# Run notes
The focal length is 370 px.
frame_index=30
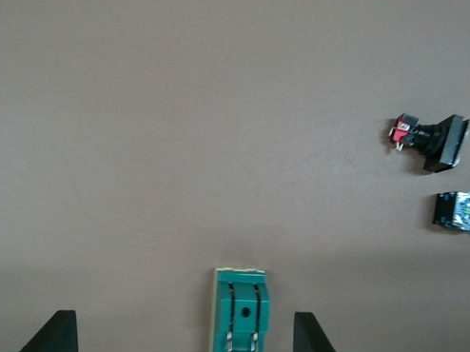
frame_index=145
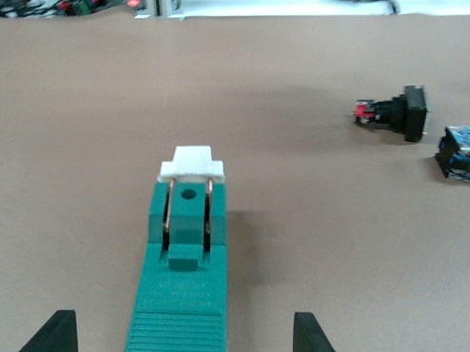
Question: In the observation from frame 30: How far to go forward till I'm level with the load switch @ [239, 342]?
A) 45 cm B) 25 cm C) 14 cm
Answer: C

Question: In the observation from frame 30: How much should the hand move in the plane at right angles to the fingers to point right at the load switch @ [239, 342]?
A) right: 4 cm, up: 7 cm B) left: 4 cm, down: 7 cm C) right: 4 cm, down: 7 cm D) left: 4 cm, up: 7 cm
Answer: C

